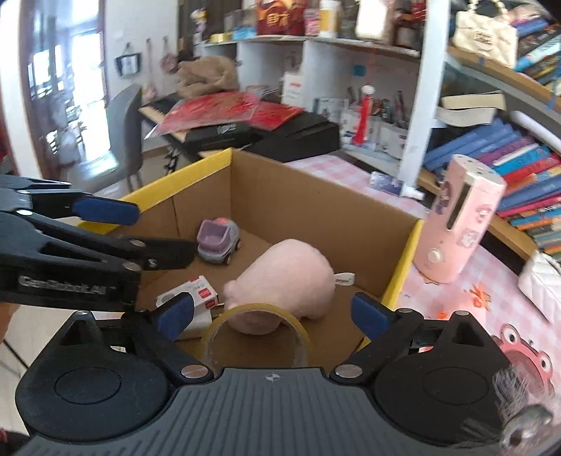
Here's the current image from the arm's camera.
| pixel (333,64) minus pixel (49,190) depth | 22.5 inches |
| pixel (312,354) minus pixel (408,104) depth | -15.3 inches |
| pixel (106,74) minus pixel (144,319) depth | 61.9 inches |
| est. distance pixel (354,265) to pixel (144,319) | 8.8 inches |
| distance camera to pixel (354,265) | 10.4 inches |
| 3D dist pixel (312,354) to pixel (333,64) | 32.7 inches |
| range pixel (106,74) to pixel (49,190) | 95.8 inches |
